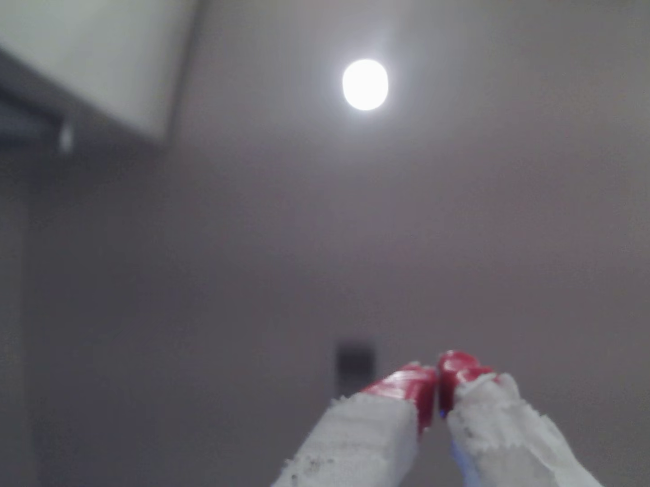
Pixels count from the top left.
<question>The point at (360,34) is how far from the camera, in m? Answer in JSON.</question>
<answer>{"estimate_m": 0.705}</answer>
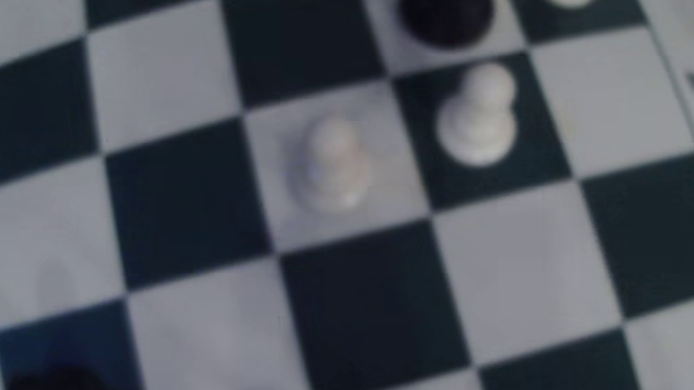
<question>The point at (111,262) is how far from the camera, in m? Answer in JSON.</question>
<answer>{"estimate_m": 0.196}</answer>
